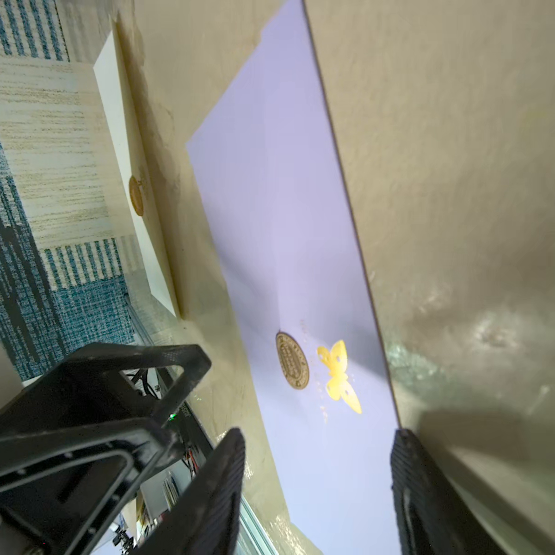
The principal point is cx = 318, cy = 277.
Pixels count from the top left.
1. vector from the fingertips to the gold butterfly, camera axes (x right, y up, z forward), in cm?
(0.6, 2.1, 2.3)
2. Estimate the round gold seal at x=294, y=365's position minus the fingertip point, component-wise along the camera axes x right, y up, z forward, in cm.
(-1.2, 1.2, 4.9)
